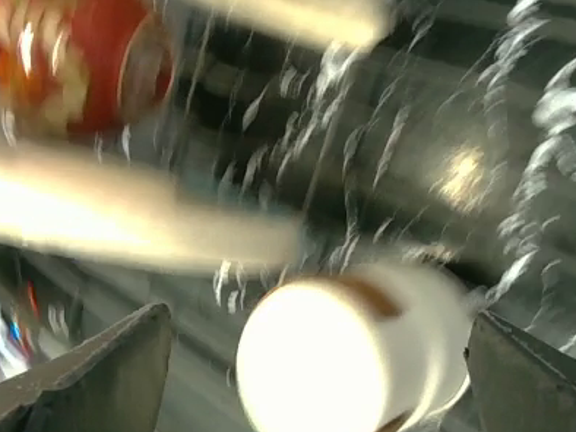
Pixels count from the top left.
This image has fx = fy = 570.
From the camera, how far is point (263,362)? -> around 21.6 centimeters
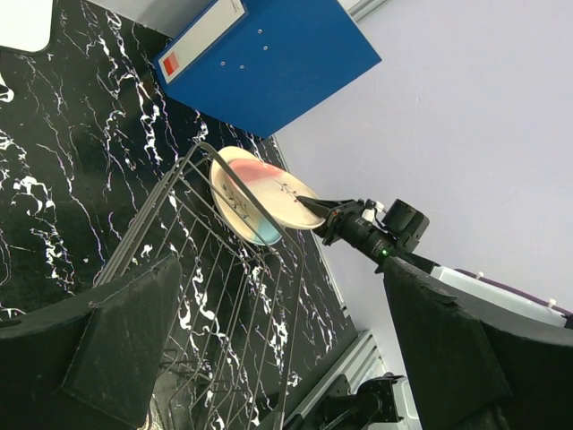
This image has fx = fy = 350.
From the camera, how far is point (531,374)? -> around 6.2 centimeters
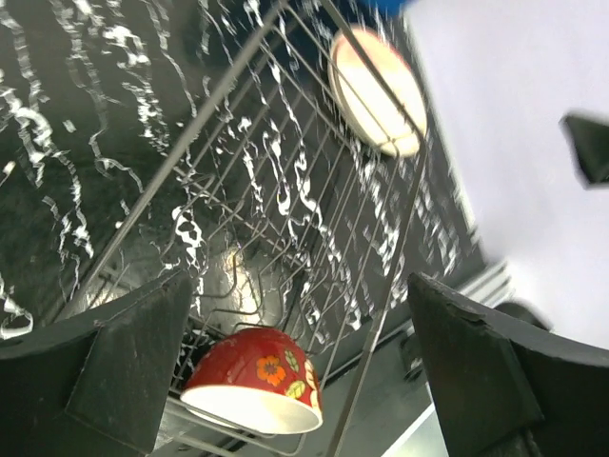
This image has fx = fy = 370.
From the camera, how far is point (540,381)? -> around 6.8 centimeters
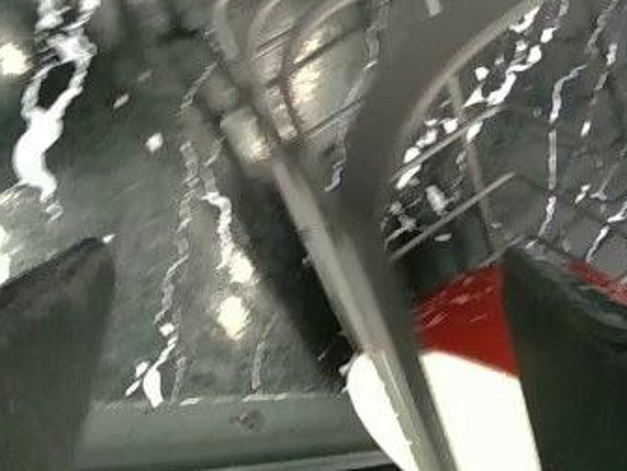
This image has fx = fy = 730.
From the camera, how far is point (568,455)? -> around 11.8 centimeters
